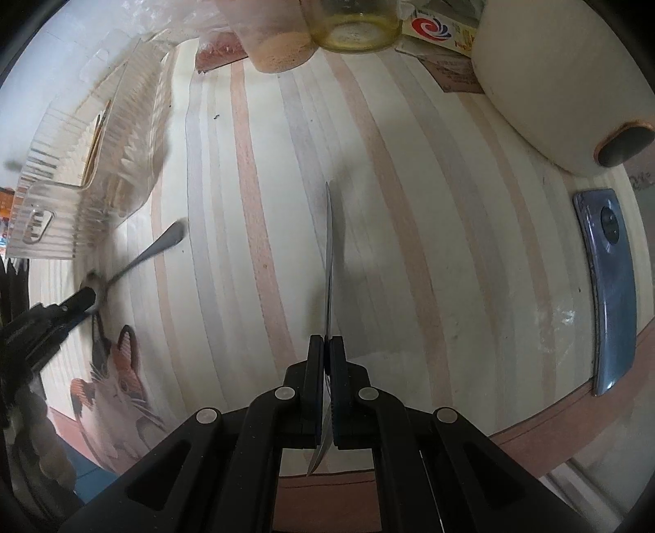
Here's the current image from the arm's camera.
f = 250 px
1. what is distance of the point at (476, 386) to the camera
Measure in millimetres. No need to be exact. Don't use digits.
One hundred seventeen millimetres
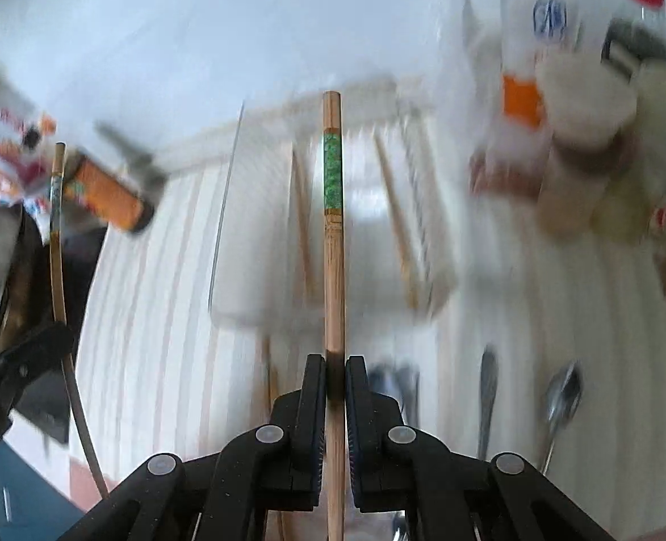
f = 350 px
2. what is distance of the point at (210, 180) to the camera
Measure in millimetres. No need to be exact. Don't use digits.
Four hundred seventy-one millimetres
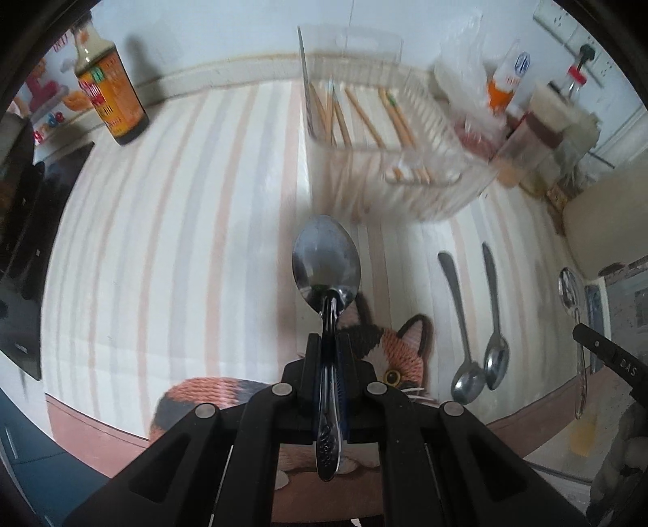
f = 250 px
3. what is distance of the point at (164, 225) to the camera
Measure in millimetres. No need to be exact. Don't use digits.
Two hundred seventeen millimetres
